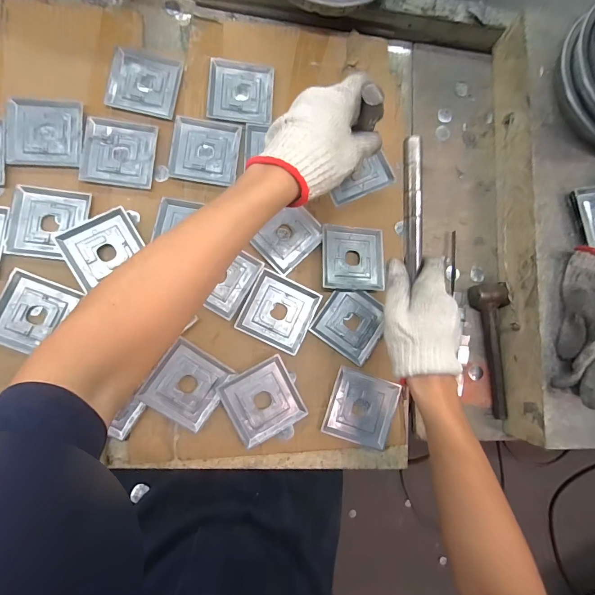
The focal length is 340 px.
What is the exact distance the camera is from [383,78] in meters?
0.52

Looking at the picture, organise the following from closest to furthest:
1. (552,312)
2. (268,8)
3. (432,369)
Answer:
1. (432,369)
2. (552,312)
3. (268,8)

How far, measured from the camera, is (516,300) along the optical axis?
0.48 m

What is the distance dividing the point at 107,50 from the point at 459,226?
0.56 meters

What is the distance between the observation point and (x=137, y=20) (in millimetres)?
484

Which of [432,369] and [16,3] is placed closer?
[432,369]

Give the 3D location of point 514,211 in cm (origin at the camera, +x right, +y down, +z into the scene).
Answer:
(31.3, -12.4, 49.4)

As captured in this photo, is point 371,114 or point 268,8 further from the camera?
point 268,8

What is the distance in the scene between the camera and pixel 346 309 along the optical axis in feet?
1.55

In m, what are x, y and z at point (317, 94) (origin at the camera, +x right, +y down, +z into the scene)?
(0.018, -0.189, 0.317)

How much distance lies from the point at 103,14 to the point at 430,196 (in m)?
0.53

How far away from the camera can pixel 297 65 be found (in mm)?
509

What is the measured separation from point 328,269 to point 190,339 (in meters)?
0.20

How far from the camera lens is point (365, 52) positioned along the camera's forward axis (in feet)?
1.71

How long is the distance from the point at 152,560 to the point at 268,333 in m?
0.30

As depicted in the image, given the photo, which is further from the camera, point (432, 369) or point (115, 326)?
point (432, 369)

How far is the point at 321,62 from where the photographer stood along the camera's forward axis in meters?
0.51

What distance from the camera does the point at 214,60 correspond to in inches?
19.29

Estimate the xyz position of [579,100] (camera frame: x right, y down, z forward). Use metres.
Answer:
(0.384, -0.269, 0.465)

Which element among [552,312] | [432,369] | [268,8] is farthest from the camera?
[268,8]

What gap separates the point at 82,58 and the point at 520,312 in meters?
0.69

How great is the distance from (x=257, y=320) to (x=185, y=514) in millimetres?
268

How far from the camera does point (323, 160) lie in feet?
1.04
